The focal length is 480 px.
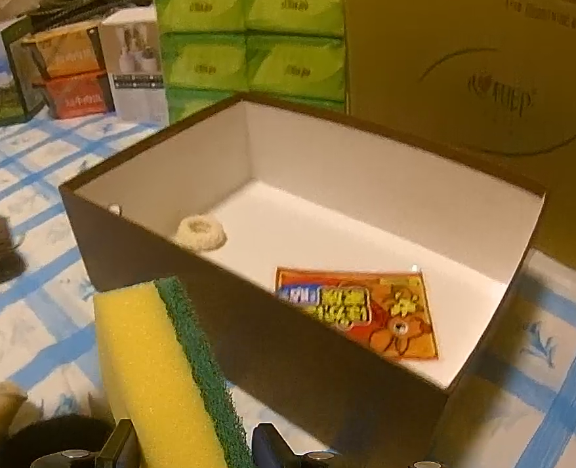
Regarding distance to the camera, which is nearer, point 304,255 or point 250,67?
point 304,255

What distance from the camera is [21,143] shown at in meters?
0.768

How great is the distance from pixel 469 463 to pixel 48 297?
0.408 metres

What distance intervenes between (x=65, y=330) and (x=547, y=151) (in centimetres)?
49.3

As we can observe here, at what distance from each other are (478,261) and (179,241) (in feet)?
1.002

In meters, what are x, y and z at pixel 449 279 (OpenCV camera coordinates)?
(0.157, 0.039, 0.458)

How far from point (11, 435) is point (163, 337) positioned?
0.241 meters

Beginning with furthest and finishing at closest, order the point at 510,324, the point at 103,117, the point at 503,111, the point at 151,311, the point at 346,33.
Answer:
the point at 103,117
the point at 346,33
the point at 503,111
the point at 510,324
the point at 151,311

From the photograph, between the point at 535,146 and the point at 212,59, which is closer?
the point at 535,146

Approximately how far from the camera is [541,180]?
0.454 meters

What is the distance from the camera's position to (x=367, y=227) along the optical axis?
0.526 m

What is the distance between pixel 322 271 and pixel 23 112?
0.721 m

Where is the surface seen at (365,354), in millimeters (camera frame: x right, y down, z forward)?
(41, 60, 245)

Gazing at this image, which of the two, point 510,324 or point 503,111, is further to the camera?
point 503,111

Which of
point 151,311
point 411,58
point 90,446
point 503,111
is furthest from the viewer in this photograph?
point 411,58

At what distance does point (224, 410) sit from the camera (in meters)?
0.127

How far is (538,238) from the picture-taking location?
1.598 ft

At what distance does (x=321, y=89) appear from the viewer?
1.997 ft

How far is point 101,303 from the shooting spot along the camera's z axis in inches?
5.87

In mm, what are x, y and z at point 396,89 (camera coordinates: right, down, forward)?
(126, -165, 534)

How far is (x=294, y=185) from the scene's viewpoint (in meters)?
0.568

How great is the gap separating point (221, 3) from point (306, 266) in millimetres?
367

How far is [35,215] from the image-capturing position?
1.866 ft
